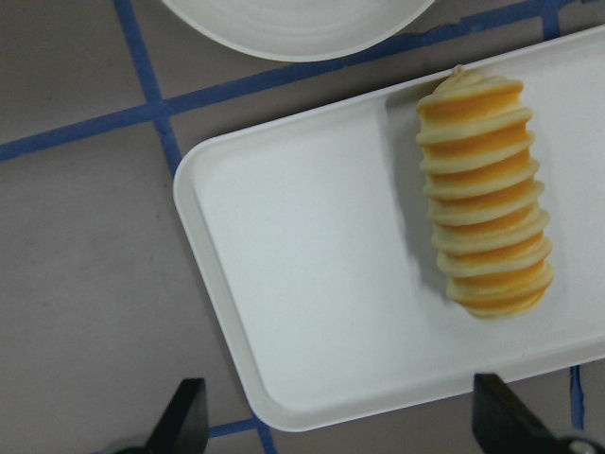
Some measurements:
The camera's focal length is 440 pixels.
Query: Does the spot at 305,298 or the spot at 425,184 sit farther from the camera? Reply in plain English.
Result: Checking the spot at 305,298 against the spot at 425,184, the farther from the camera turns out to be the spot at 305,298.
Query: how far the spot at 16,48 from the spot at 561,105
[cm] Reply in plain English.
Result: A string stretched from the spot at 16,48 to the spot at 561,105 would measure 33 cm.
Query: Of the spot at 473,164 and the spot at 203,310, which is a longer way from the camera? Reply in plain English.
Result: Between the spot at 473,164 and the spot at 203,310, the one lying at greater depth is the spot at 203,310.
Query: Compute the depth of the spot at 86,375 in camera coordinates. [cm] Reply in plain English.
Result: The z-distance from the camera to the spot at 86,375 is 32 cm.
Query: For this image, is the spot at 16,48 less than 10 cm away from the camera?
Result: No.
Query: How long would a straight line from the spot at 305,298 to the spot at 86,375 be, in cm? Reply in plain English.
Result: From the spot at 305,298 to the spot at 86,375 it is 17 cm.
